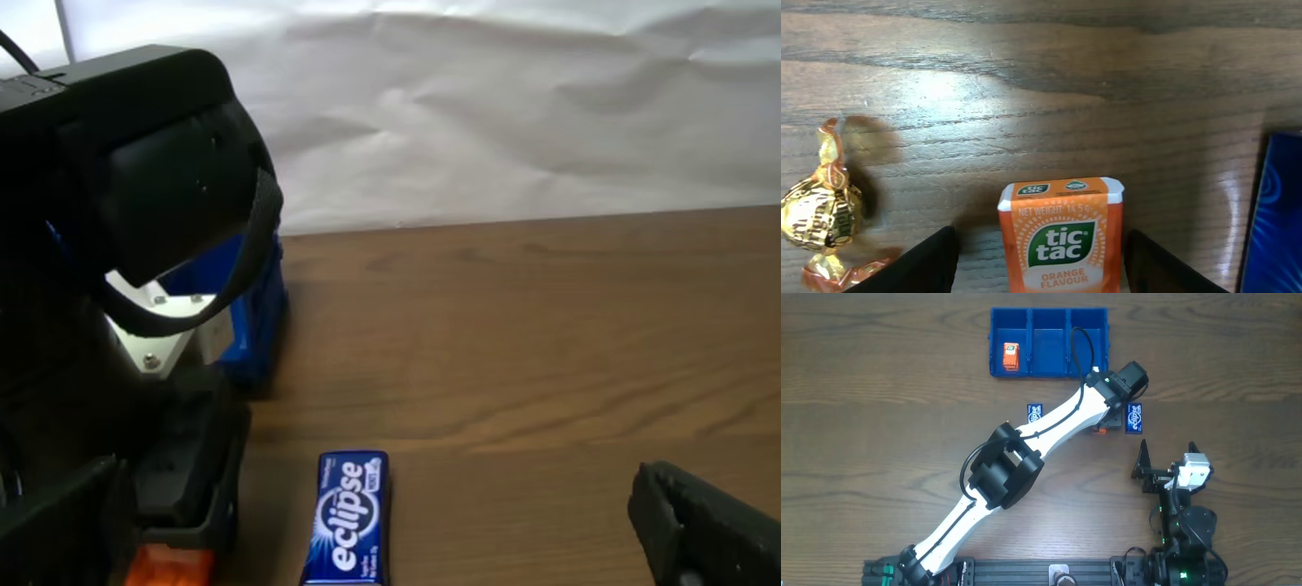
Question: Give the end-effector-frame move to the orange candy box at x=1061, y=236, all three parts. In inches, please.
Answer: 0.3in to the right, 0.5in up, 0.3in back.

Question: Check whether the gold-wrapped candy at x=818, y=212 sits less than 7.1in away from the jaw tips. Write 1 for yes and 0 for no.
Answer: 1

